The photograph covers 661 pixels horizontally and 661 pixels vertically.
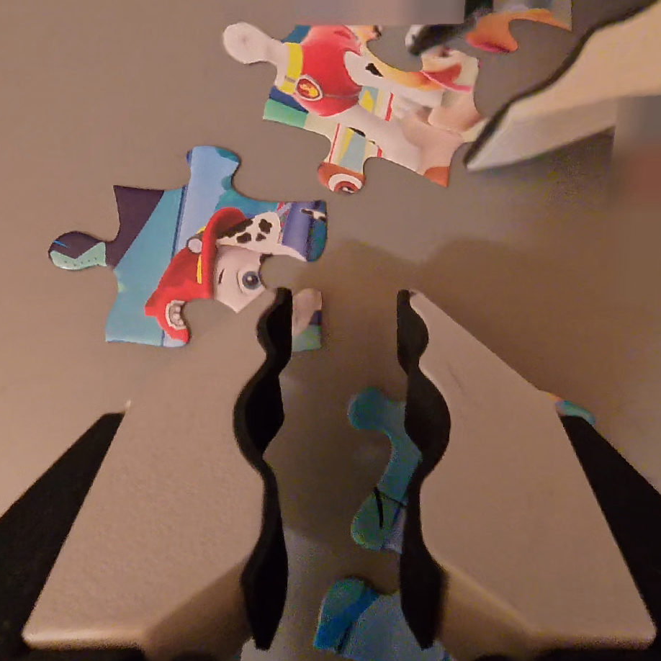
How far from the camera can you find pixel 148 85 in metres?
0.171

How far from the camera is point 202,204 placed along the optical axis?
0.167 m

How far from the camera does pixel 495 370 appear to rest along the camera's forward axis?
0.105 metres

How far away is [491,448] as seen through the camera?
87 mm

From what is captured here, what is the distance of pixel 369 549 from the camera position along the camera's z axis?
0.158 m
